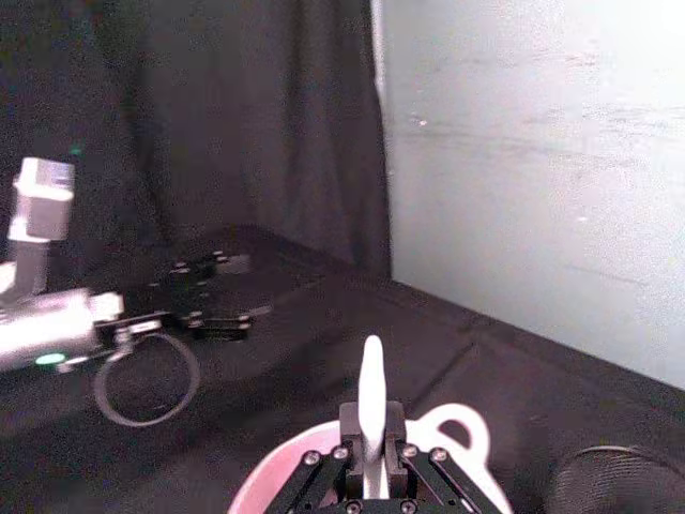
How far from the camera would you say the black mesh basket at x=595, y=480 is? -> approximately 24.7 cm
